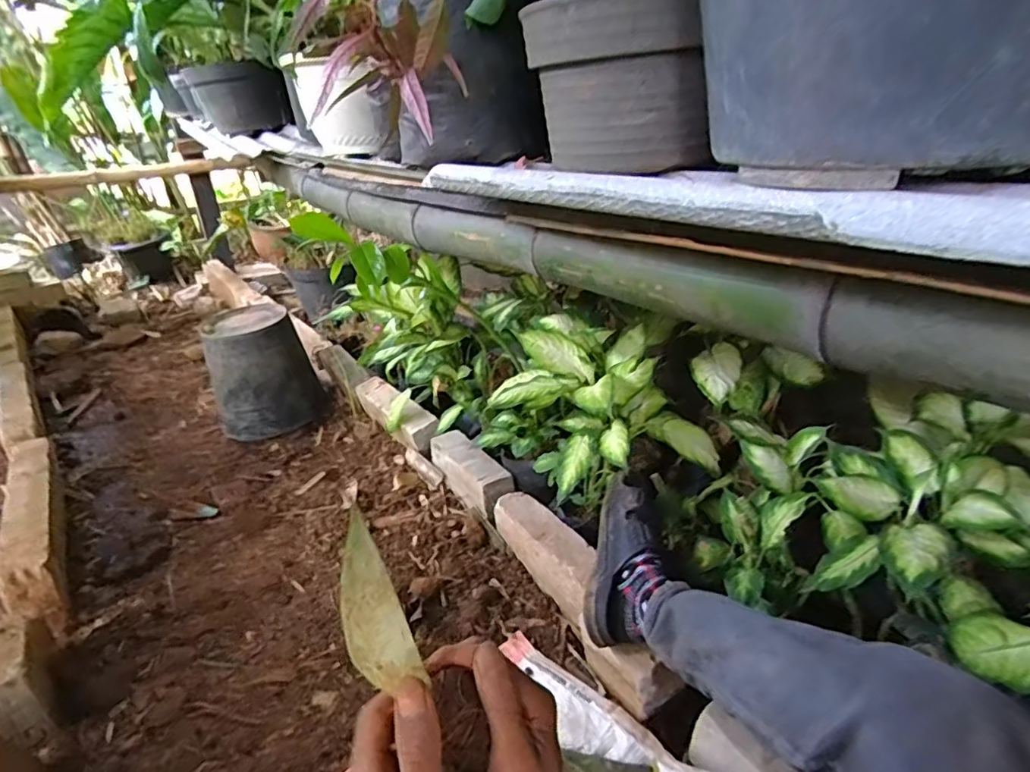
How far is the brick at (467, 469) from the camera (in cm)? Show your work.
Edges: (430, 440), (499, 498)
True size ≈ 20.5 cm
Size in the image = √((499 − 430)² + (498 − 440)²) = 90 px
Focal length ≈ 560 px
Distance = focal length × true size / size in the image = 560 × 20.5 / 90 = 127.6 cm
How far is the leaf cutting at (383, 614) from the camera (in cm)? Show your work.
Edges: (355, 504), (426, 685)
True size ≈ 10.4 cm
Size in the image = √((426 − 355)² + (685 − 504)²) = 194 px
Distance = focal length × true size / size in the image = 560 × 10.4 / 194 = 30.0 cm
